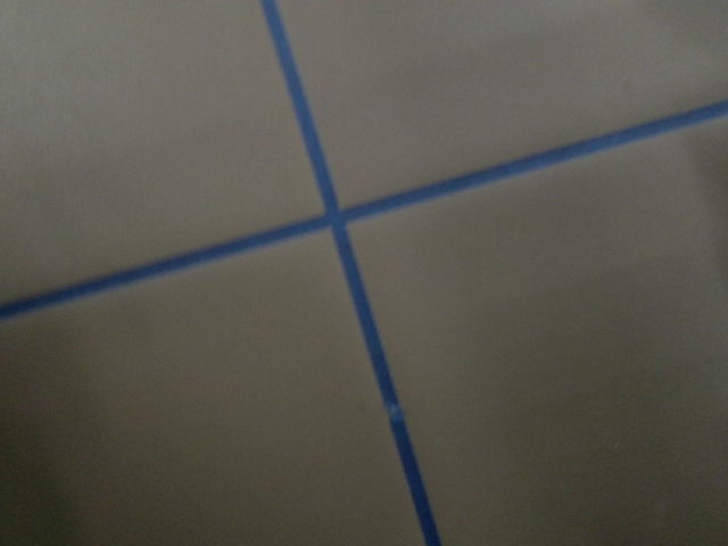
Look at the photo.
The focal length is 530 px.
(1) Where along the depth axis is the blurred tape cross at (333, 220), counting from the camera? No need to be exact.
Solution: 33cm
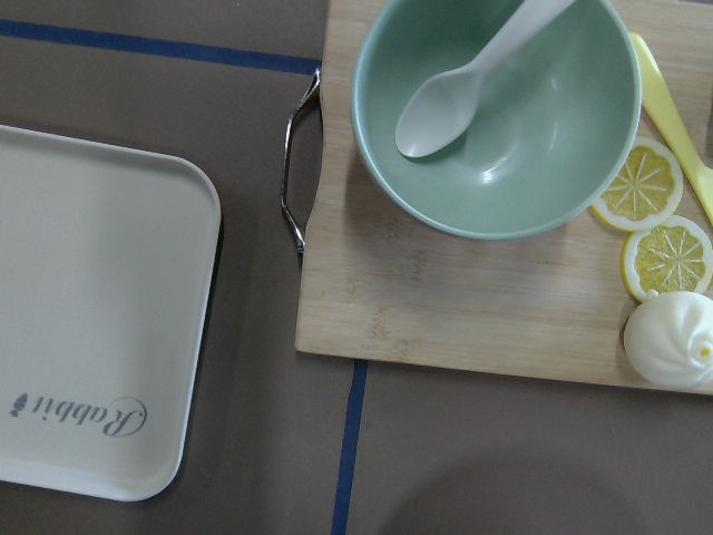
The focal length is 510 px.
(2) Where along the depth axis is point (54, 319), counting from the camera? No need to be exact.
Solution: 33cm
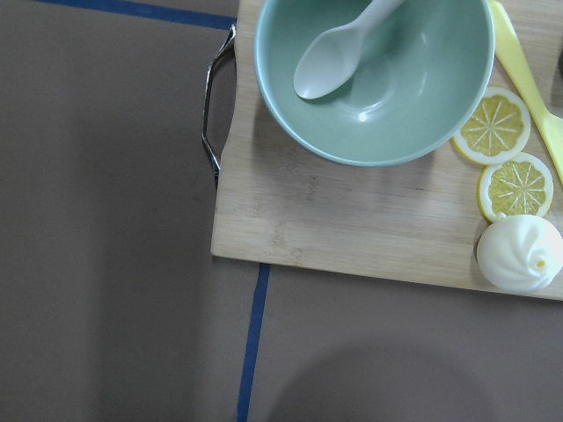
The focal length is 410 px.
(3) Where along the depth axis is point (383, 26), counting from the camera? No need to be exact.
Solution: 27cm
